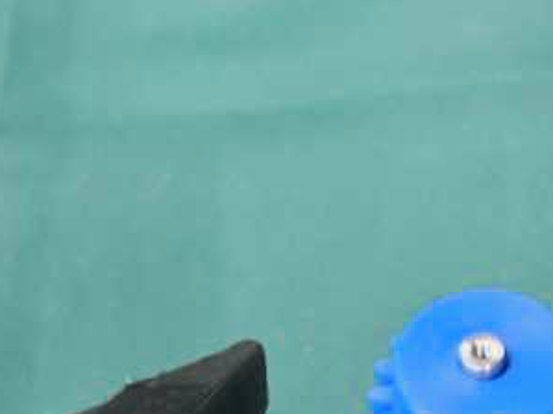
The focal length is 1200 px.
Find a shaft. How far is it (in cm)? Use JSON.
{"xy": [481, 357], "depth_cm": 32.4}
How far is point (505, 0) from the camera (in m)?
0.48
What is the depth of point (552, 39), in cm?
46.4
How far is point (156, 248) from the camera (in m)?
0.41
